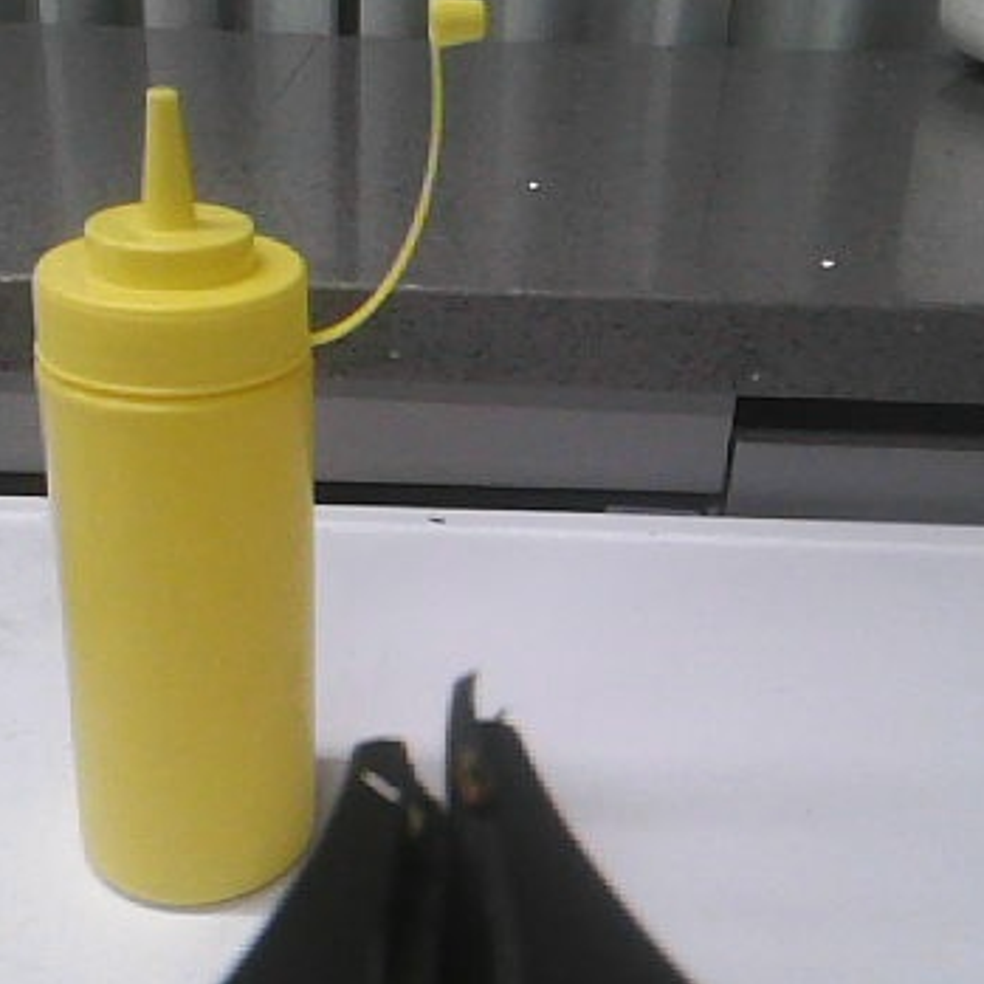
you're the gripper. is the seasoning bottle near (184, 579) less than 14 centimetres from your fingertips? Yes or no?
no
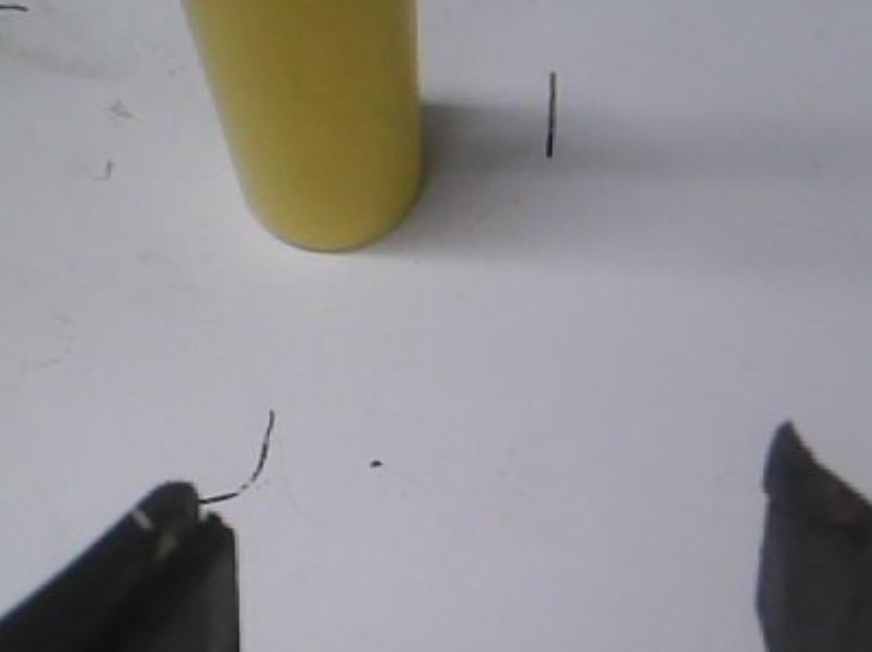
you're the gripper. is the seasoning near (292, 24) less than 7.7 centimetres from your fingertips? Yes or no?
no
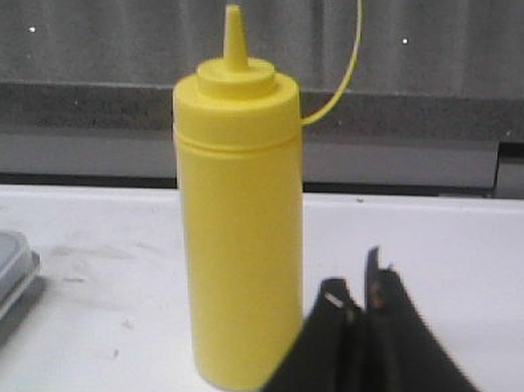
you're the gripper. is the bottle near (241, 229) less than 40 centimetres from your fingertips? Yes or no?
yes
